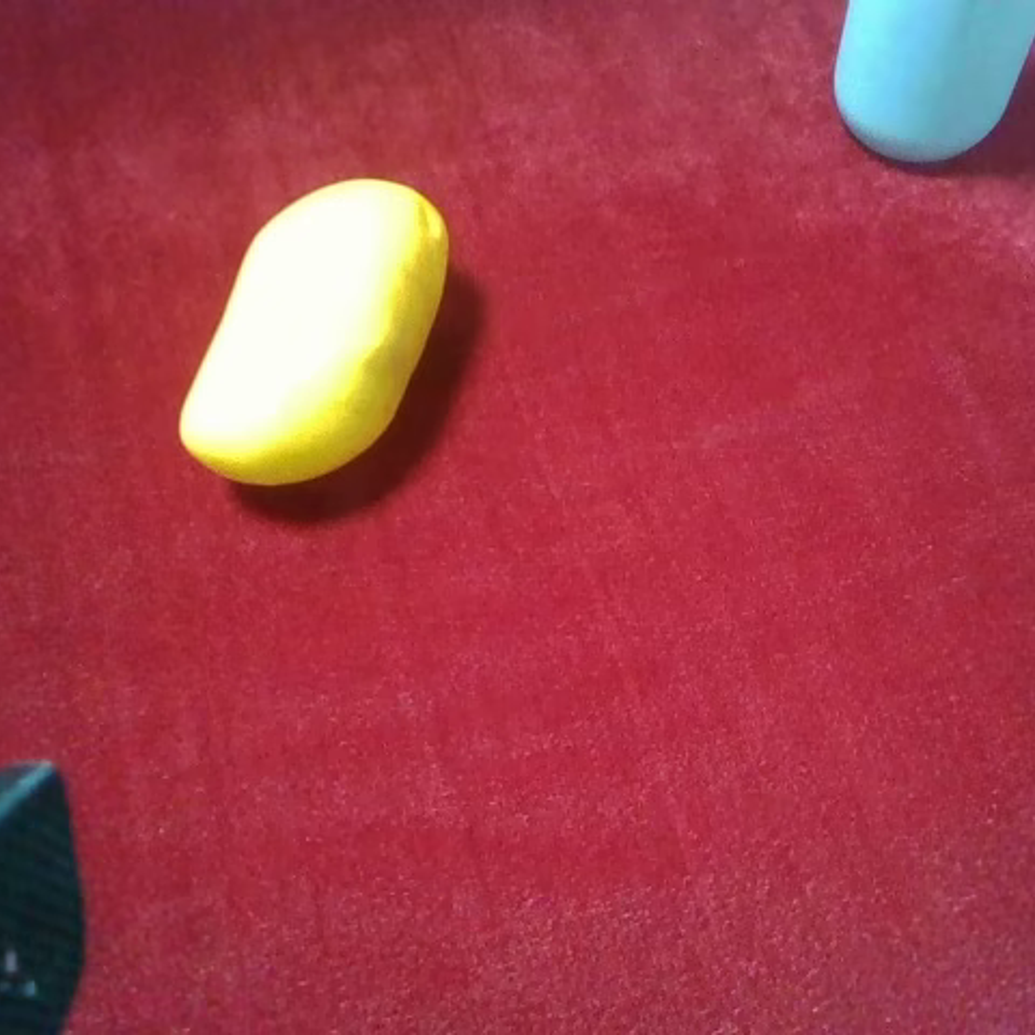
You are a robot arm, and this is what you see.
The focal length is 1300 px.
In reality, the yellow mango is 2.4 inches wide.
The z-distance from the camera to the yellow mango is 15.9 inches.
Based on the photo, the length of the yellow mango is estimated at 4.3 inches.
